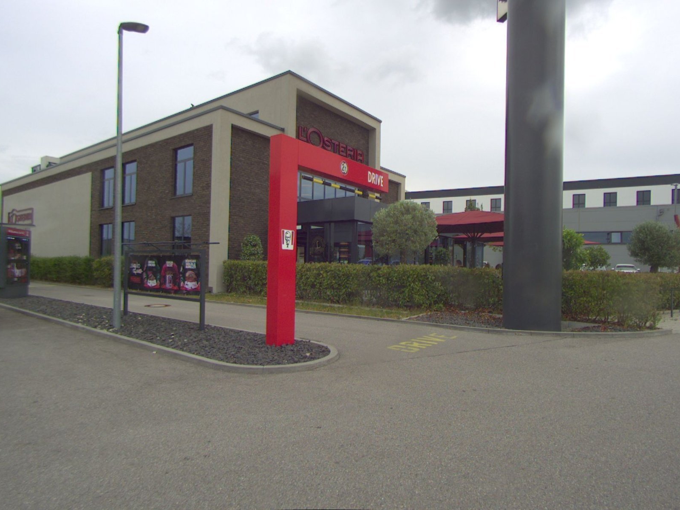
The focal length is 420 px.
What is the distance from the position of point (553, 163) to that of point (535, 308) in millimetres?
3061

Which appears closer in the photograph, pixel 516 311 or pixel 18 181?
pixel 516 311

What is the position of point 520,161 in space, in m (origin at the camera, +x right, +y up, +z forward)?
(4.01, 2.00, 9.46)

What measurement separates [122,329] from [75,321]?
128 cm

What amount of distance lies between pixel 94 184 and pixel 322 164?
20.2 meters

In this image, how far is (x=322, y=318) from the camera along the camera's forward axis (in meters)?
9.67

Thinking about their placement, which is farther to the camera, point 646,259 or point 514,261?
point 646,259

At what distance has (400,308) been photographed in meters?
10.8

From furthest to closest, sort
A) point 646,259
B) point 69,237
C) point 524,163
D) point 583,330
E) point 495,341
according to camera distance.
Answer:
point 69,237 > point 646,259 > point 524,163 > point 583,330 > point 495,341

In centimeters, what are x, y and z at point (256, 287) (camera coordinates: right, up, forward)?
(-298, -110, 1482)

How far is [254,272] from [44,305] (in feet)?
20.7

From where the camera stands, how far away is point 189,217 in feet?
56.0

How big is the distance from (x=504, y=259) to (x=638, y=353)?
3.45m

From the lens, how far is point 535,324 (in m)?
9.13

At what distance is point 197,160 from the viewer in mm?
16800

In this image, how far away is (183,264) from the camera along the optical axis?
8539 millimetres

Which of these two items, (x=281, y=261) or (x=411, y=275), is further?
(x=411, y=275)

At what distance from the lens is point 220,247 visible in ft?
53.3

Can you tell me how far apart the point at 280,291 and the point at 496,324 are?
243 inches

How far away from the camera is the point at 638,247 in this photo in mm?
15175

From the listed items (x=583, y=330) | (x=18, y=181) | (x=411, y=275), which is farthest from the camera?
(x=18, y=181)

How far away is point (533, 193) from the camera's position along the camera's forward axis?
30.3ft

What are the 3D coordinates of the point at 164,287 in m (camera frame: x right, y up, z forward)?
(-3.86, -0.69, 9.08)
